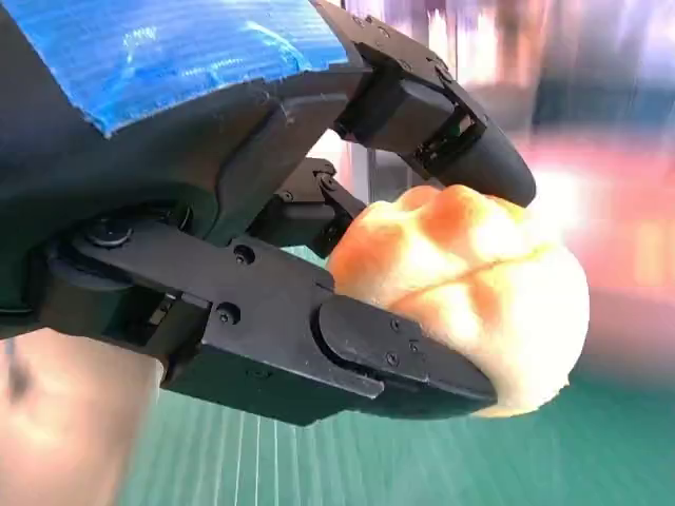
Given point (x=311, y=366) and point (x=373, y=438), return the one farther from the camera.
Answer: point (x=373, y=438)
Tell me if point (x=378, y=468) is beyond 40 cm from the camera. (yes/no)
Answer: No.
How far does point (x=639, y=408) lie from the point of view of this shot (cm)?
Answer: 21.1
